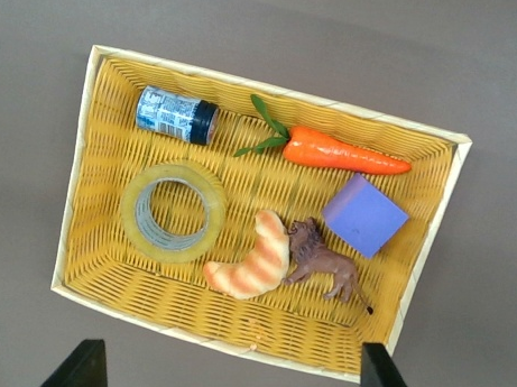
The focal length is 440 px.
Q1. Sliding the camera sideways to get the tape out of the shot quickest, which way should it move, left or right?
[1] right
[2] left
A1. 1

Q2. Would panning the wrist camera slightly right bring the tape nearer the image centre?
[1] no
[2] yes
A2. 1

